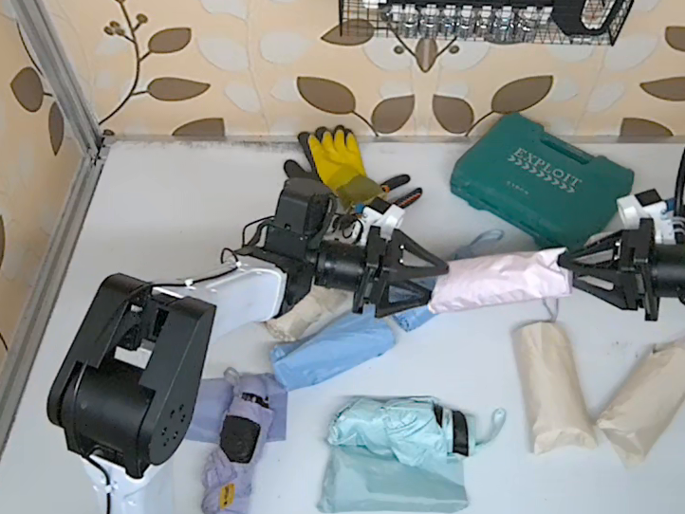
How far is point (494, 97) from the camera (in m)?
1.197
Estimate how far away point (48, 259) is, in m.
1.134
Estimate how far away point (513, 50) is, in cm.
113.5
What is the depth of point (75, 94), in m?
1.178
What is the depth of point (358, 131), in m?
1.241
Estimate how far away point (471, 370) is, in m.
0.951
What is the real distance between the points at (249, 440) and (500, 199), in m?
0.518
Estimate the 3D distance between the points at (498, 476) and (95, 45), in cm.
88.2
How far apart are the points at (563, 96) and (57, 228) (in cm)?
88.5
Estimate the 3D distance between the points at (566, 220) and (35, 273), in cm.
83.7
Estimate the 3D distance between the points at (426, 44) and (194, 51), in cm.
37.4
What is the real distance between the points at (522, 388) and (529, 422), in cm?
5.0
